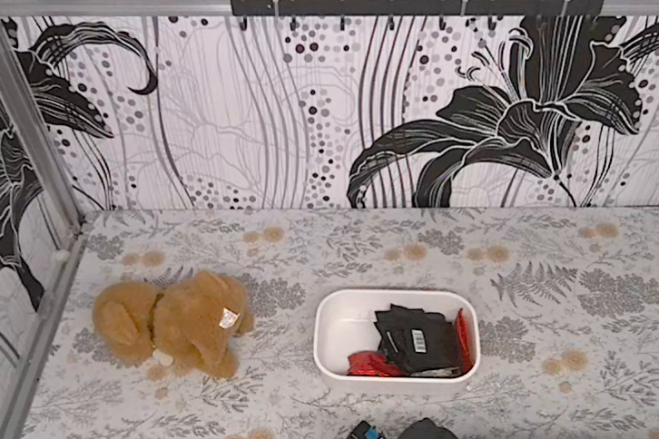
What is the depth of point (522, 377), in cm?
101.9
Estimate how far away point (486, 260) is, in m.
1.172
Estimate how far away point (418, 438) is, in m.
0.698
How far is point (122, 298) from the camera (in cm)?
98.4
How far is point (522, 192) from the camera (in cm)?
124.5
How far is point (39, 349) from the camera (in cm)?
110.2
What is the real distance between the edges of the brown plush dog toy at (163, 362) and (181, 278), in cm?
13.3
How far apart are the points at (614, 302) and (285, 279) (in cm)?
55.5
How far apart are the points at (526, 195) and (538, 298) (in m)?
0.234
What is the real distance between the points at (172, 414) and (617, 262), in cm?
78.5
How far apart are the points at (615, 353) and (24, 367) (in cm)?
95.4
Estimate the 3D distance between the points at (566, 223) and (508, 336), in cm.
28.7
